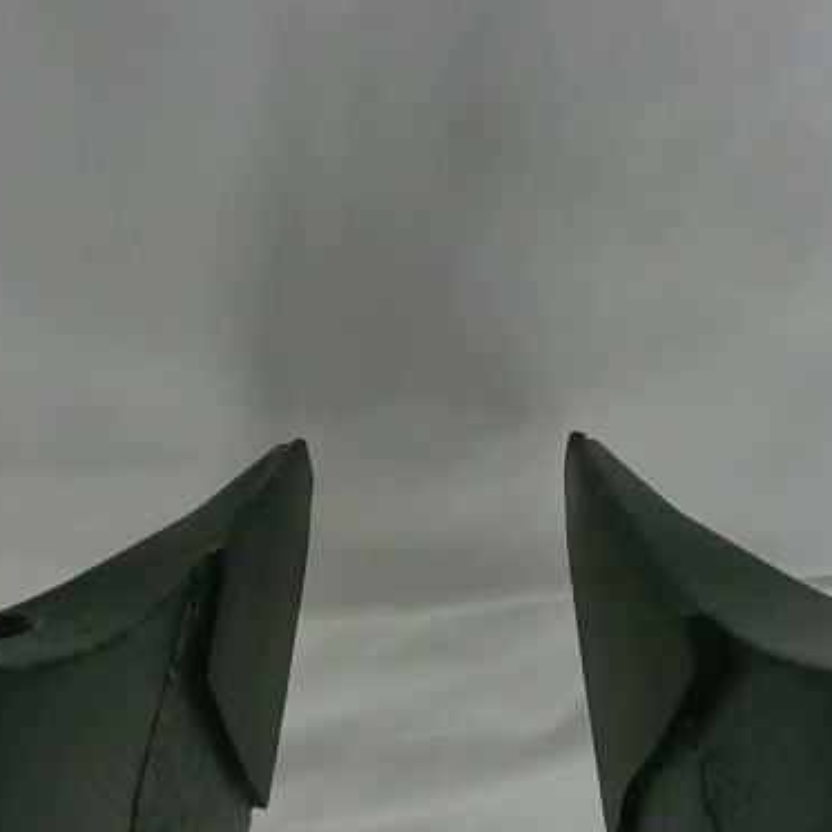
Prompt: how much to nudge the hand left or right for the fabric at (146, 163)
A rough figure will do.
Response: My estimate is 5 centimetres to the left.

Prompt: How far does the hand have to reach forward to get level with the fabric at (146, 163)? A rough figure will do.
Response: Approx. 4 centimetres.

